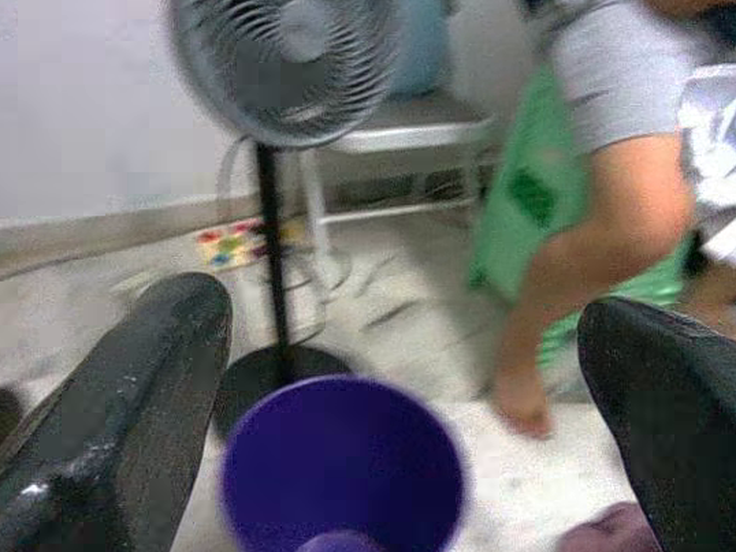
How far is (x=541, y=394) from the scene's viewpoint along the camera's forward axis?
103.1 cm

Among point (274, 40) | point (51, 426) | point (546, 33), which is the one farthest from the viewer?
point (546, 33)

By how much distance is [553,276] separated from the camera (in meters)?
0.862

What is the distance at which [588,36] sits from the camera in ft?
2.679

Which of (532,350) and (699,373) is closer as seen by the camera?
(699,373)

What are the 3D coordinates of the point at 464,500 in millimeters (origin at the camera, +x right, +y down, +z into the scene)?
(102, 239, 584)

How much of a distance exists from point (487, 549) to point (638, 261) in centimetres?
48.7

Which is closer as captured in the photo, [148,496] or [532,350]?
[148,496]

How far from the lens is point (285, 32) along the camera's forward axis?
59.6 centimetres

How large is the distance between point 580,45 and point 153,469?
2.968 feet

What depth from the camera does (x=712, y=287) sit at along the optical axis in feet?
3.591

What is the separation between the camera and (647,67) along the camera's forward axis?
76.2 cm

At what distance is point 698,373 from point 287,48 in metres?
0.610

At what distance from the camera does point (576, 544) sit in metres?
0.811

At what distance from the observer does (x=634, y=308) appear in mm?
90

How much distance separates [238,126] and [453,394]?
2.244ft

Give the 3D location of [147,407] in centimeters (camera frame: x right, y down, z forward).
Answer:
(-2.6, 1.5, 6.4)

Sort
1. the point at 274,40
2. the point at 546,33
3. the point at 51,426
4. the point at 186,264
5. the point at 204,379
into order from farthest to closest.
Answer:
the point at 186,264
the point at 546,33
the point at 274,40
the point at 204,379
the point at 51,426

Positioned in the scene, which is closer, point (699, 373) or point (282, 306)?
point (699, 373)

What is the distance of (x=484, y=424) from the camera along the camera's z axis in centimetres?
102.5

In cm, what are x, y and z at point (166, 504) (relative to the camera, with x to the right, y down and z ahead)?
(-2.7, 3.1, 7.4)

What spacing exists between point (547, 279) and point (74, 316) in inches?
38.32
